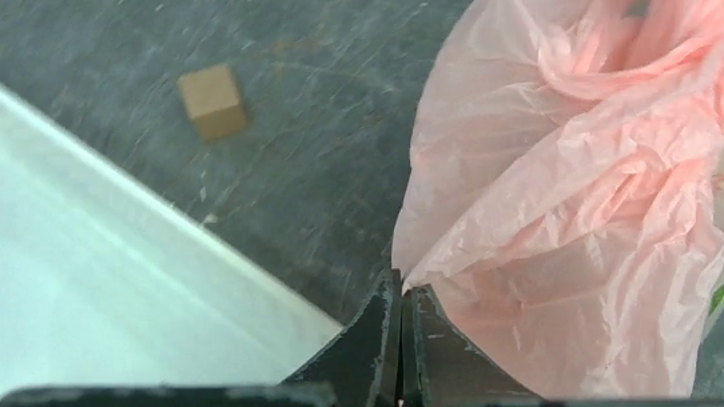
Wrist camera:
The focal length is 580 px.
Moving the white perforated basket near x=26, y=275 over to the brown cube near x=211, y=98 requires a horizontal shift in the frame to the right.
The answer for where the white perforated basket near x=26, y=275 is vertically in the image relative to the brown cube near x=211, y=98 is down.
